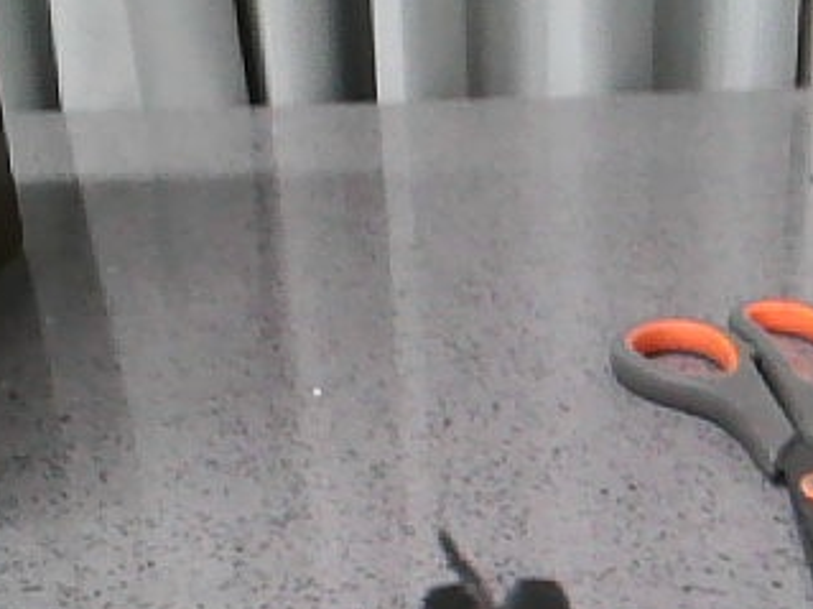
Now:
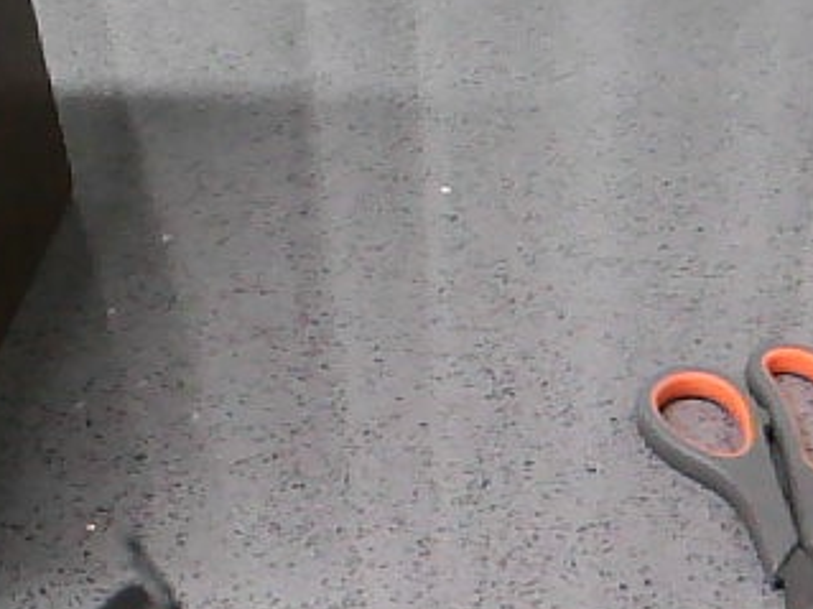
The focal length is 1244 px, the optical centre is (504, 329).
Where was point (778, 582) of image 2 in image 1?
[778, 474]
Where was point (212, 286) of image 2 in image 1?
[160, 299]
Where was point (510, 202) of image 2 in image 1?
[475, 235]
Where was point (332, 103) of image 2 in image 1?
[293, 180]
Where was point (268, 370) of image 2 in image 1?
[214, 352]
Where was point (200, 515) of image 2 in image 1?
[127, 458]
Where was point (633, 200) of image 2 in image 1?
[601, 228]
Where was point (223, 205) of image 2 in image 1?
[176, 247]
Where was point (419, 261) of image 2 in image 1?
[379, 275]
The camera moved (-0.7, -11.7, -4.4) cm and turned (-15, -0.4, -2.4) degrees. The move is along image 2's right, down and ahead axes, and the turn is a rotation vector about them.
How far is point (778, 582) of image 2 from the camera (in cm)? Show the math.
Match in image 1: (778, 474)
Lens distortion: small
Without the rotation = (778, 474) rotated by (15, 0.4, 2.4) degrees = (788, 158)
Disparity in y = 158 − 582 = -424 px
Pixels from centre = 158 − 329 = -171 px
Depth = (focal length × move down − pixels from centre × move ahead) ÷ disparity = (1244 × (-11.7) − (-171) × (-4.4)) ÷ (-424) = (-14554.8 − 752.4) ÷ (-424) = -15307.2 ÷ (-424) = 36.1 cm
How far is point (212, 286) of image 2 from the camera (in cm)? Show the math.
Match in image 1: (160, 299)
Lens distortion: small
Without the rotation = (160, 299) rotated by (15, 0.4, 2.4) degrees = (163, -51)
Disparity in y = -51 − 286 = -337 px
Pixels from centre = -51 − 329 = -380 px
Depth = (focal length × move down − pixels from centre × move ahead) ÷ disparity = (1244 × (-11.7) − (-380) × (-4.4)) ÷ (-337) = (-14554.8 − 1672) ÷ (-337) = -16226.8 ÷ (-337) = 48.2 cm
